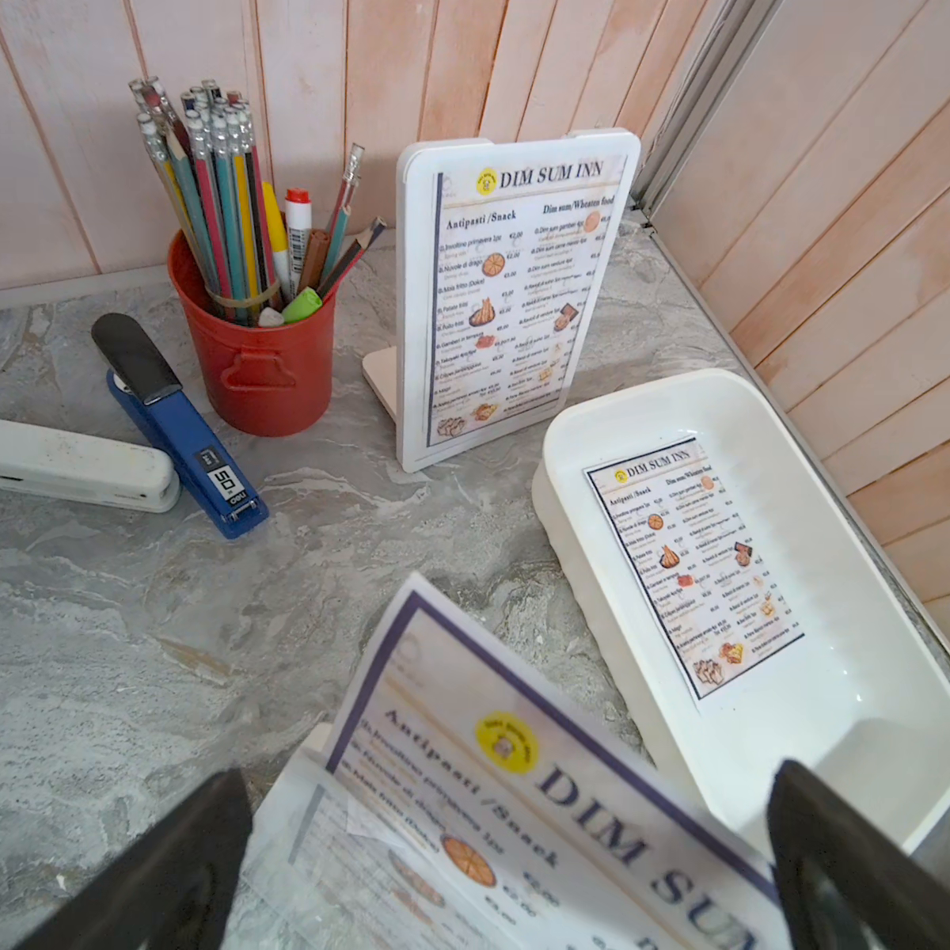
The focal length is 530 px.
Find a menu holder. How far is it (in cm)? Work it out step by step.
Position in the image: (514, 296)
Endpoints: (476, 446), (522, 141)
Size in the image = √((522 − 476)² + (446 − 141)²) = 308 px
Physical size ≈ 21.0 cm
Distance from the camera = focal length × physical size / size in the image = 530 × 21.0 / 308 = 36.1 cm
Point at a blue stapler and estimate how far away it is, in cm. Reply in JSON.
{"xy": [188, 445], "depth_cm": 33.2}
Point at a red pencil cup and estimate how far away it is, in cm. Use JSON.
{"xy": [260, 369], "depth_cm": 32.8}
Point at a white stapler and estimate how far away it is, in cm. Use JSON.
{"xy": [71, 464], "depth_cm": 31.3}
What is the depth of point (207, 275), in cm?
31.8
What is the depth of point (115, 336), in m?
0.33
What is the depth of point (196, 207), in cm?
27.7
